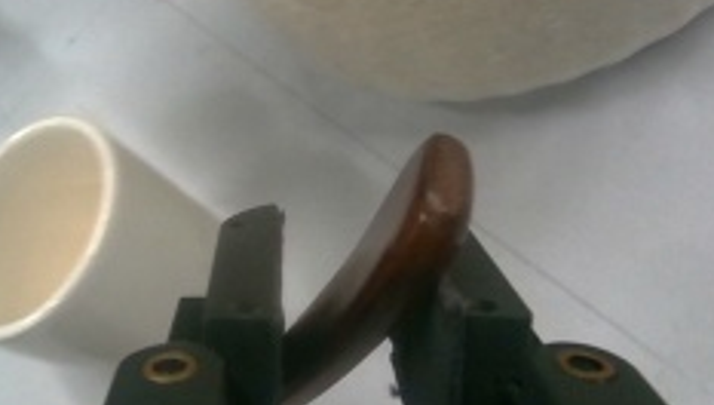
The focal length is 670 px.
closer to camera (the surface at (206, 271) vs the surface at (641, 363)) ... The surface at (641, 363).
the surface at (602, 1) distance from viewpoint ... 14.9 cm.
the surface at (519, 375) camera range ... 7.7 cm.
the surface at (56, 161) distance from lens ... 18.5 cm.
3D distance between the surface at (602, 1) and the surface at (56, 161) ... 14.6 cm.
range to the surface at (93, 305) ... 15.4 cm.
